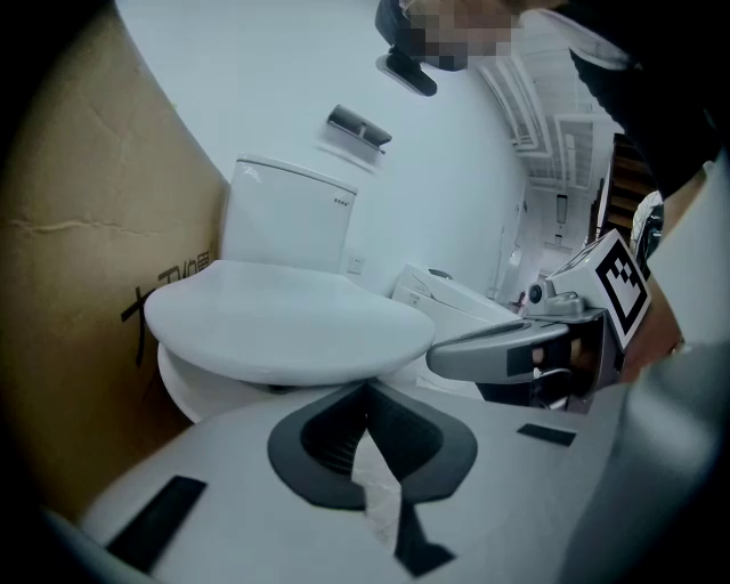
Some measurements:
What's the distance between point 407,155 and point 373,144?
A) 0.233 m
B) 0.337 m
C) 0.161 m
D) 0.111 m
A
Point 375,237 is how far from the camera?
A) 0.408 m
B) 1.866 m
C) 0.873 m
C
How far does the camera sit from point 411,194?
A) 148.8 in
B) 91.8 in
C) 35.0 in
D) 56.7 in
C
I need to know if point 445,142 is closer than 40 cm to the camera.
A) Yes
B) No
B
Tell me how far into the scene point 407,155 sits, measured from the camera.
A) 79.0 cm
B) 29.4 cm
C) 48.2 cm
A
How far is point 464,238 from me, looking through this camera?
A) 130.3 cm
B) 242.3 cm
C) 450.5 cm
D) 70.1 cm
A
